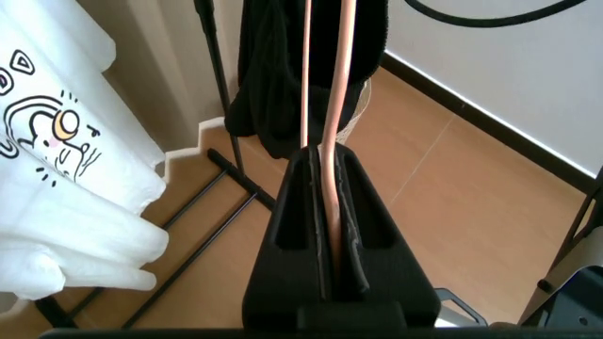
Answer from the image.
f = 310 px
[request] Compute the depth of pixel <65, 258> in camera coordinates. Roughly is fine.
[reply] Depth: 43 centimeters.
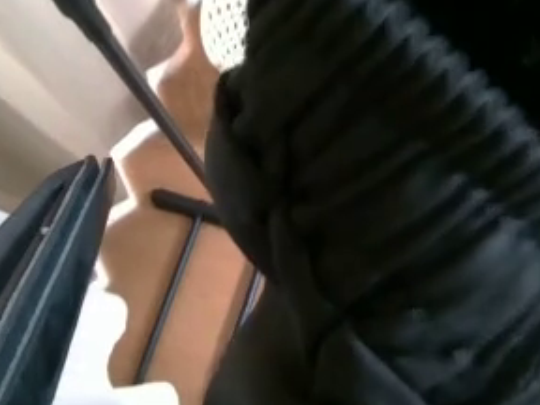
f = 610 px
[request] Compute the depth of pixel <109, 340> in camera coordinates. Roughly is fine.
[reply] Depth: 93 centimeters.
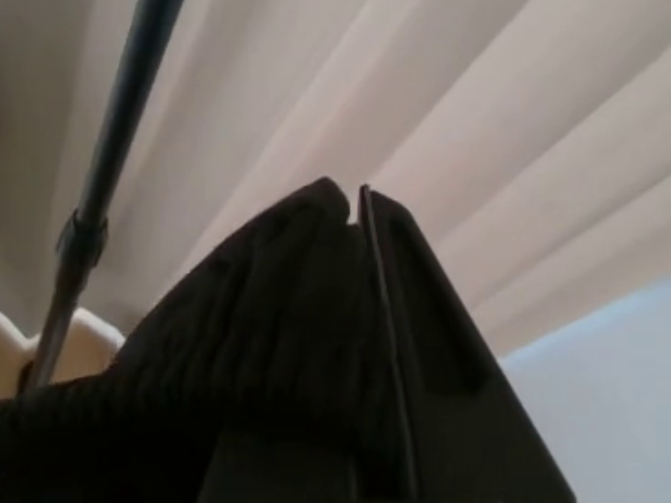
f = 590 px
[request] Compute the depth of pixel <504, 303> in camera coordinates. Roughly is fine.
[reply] Depth: 115 centimeters.
